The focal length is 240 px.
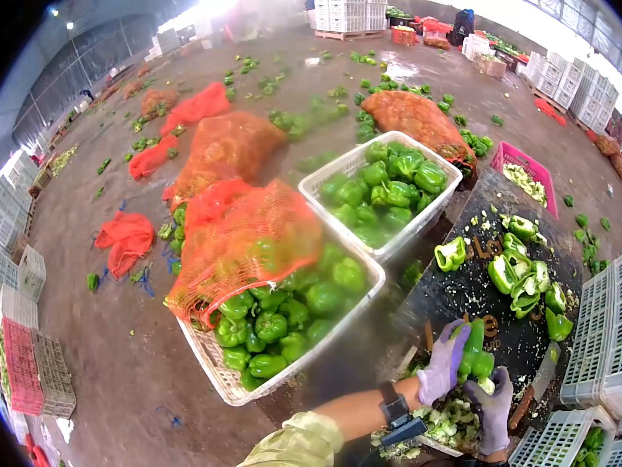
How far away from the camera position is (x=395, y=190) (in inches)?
27.55

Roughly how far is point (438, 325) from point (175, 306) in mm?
642

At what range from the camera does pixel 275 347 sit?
0.648 metres

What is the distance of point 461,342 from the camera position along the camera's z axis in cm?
29.1

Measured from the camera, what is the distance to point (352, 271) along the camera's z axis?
60.4 cm

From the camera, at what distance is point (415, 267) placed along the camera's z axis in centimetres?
78.5

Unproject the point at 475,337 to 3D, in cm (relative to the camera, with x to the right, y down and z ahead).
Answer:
(26.5, 16.5, 29.3)

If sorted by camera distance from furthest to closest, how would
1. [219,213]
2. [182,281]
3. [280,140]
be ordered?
[280,140], [219,213], [182,281]

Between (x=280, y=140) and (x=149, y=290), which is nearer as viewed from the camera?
(x=149, y=290)

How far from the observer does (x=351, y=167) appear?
871 mm

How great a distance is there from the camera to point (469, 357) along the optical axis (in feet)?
0.880

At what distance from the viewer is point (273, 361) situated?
54.9 cm

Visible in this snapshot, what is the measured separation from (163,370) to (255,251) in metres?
0.738

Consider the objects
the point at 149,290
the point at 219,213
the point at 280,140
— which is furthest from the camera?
the point at 280,140

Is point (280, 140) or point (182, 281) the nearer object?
point (182, 281)

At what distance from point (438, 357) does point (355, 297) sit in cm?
32.6

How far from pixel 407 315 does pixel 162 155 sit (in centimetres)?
165.9

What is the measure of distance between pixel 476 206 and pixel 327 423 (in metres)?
0.752

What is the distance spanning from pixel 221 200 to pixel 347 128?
3.249 ft

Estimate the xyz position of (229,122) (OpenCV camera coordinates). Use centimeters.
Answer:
(-40.8, -55.6, 105.5)

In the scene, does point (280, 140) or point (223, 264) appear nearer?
point (223, 264)

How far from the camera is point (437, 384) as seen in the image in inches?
10.33

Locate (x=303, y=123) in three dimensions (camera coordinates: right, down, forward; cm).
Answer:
(-5.7, -67.9, 137.6)
